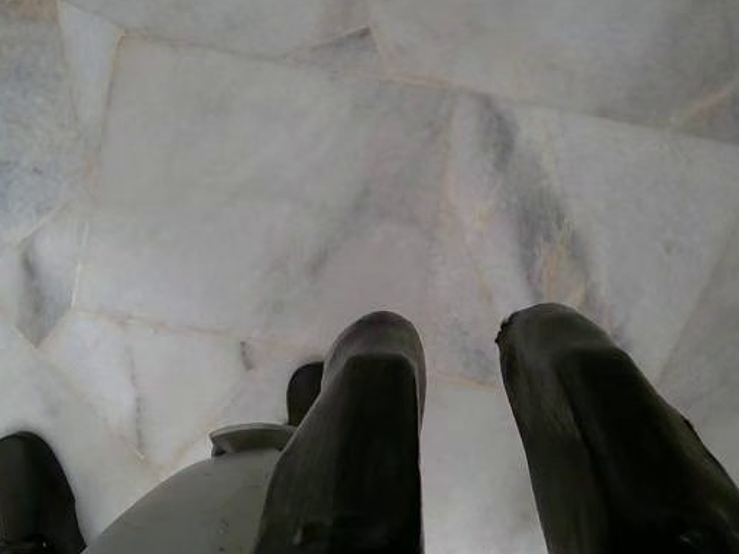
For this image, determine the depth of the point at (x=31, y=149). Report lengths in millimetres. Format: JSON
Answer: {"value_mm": 652}
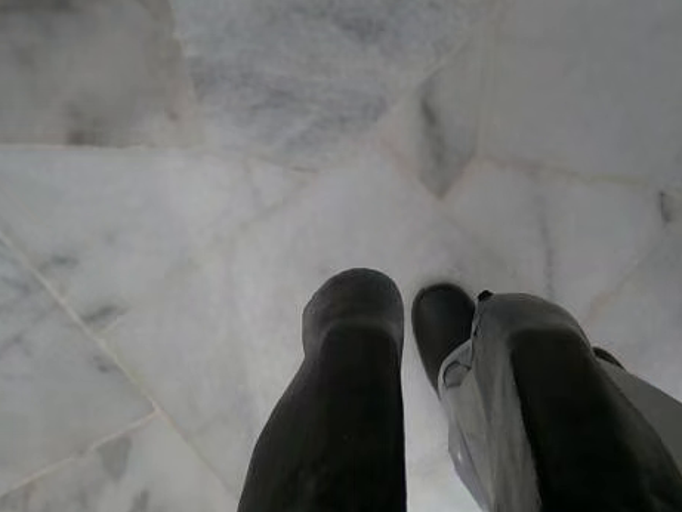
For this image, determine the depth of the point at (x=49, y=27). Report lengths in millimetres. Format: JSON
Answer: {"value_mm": 630}
